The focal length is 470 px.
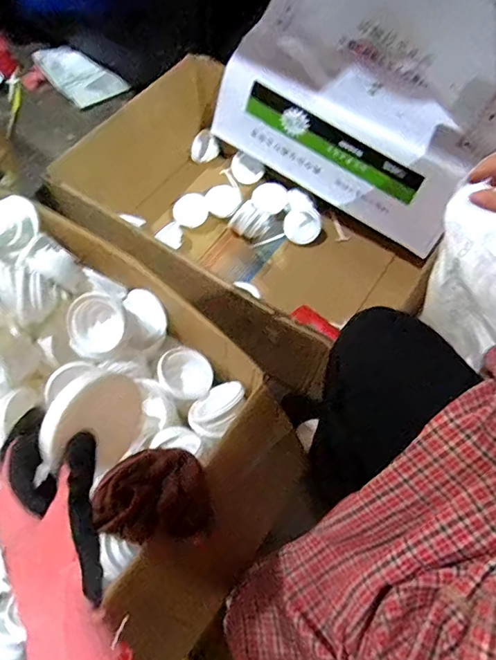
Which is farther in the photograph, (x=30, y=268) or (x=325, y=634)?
(x=30, y=268)

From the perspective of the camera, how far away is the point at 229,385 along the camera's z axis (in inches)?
26.05

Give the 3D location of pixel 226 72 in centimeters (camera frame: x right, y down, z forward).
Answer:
(-4.7, -55.2, 101.1)

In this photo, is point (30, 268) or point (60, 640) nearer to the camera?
point (60, 640)

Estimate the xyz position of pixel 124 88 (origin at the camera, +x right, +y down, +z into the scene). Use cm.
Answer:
(-35.2, -68.8, 134.7)

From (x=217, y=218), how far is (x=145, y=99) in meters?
0.33

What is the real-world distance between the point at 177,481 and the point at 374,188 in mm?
730

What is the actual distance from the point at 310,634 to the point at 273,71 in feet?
3.21

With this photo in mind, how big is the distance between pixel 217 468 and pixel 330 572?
169 mm

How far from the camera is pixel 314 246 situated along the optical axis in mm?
1087

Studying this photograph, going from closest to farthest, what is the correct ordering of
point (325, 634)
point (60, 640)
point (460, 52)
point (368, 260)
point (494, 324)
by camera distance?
point (60, 640) → point (325, 634) → point (494, 324) → point (460, 52) → point (368, 260)

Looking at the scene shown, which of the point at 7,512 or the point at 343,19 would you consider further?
the point at 343,19

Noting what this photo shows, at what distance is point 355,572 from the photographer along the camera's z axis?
1.665 feet

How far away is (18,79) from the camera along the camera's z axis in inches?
54.04

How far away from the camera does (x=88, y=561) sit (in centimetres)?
31.4

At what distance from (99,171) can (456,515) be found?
1.03 meters

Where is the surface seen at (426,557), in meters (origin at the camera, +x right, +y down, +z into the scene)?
(0.158, 0.202, 0.419)

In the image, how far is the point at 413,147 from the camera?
2.955ft

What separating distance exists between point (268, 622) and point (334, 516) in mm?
144

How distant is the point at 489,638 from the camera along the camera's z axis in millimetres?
312

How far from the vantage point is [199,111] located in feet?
3.70

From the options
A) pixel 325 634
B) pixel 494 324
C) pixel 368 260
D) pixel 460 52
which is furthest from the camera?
pixel 368 260

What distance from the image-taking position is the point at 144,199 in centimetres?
117.5
